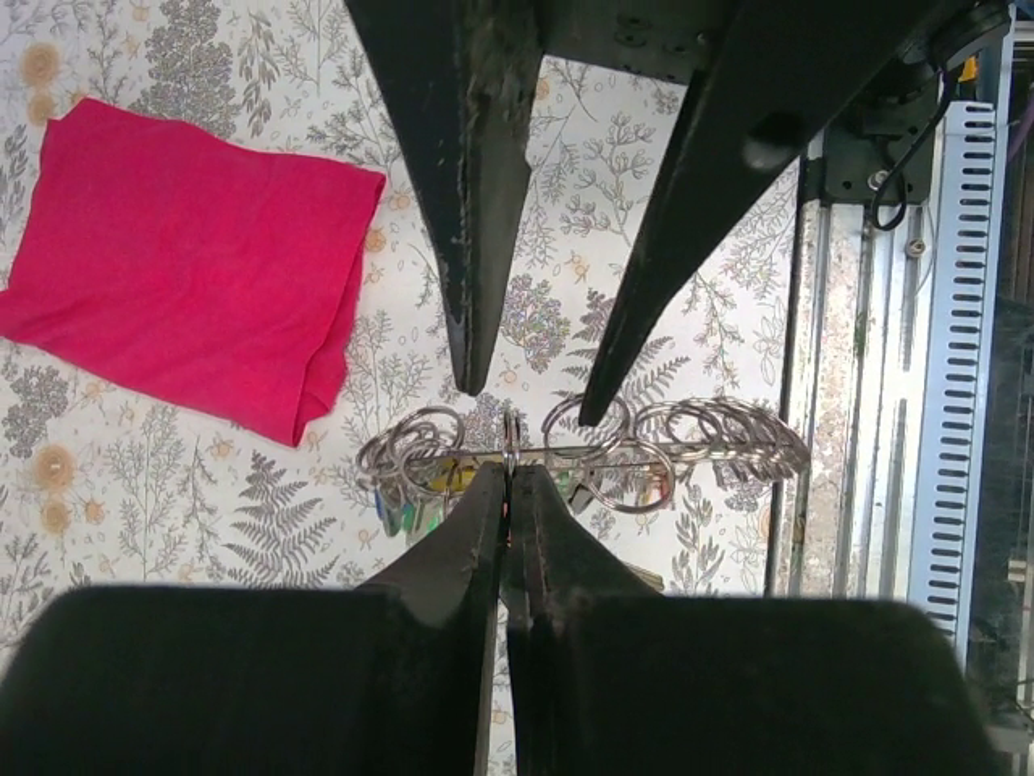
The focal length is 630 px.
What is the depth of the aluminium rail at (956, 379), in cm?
41.3
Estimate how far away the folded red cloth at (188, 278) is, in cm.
51.7
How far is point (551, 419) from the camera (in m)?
0.470
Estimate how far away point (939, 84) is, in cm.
42.9
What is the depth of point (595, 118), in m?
0.474
